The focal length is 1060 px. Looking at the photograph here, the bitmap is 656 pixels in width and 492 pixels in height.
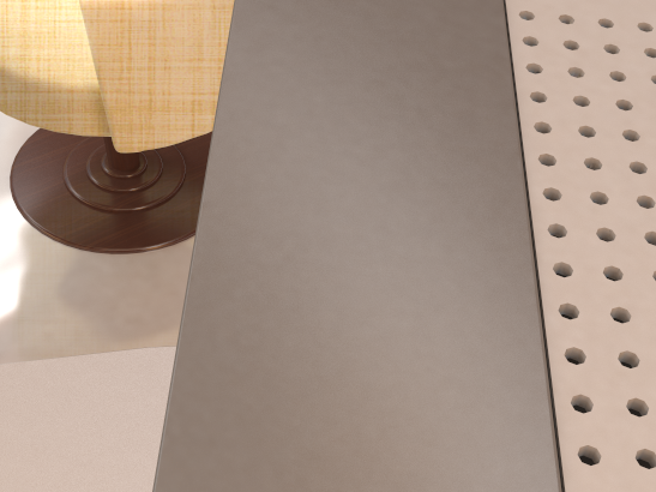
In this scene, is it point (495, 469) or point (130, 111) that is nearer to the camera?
point (495, 469)

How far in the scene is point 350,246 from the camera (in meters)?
0.27

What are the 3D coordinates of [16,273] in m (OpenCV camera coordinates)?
(-0.62, 0.06, 2.16)

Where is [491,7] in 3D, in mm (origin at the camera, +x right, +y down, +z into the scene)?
(53, -77, 347)

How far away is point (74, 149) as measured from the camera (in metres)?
2.39

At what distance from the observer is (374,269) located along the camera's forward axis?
0.26 meters

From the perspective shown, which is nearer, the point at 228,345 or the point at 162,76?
the point at 228,345

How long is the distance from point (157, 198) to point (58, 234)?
8.6 inches

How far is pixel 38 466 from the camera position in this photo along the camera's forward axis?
0.61 m

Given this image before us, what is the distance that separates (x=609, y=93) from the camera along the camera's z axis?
323 millimetres

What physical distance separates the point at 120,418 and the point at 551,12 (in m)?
0.39

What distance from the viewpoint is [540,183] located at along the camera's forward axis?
0.96ft

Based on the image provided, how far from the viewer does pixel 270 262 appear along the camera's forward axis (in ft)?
0.86

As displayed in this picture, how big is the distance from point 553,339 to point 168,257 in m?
1.99

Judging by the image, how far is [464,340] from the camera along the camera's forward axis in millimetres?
250

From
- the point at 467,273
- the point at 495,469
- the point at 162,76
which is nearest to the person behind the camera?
the point at 495,469

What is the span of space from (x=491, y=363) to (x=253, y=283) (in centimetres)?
6

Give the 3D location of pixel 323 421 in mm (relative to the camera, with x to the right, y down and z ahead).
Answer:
(-1, 38, 232)

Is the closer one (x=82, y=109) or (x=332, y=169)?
(x=332, y=169)

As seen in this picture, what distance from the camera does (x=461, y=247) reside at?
0.27 m

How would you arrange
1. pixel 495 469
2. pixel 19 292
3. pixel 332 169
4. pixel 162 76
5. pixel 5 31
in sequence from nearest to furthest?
pixel 495 469, pixel 332 169, pixel 162 76, pixel 5 31, pixel 19 292

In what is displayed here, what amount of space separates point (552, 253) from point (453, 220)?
27 millimetres

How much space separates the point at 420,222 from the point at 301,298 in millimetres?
41
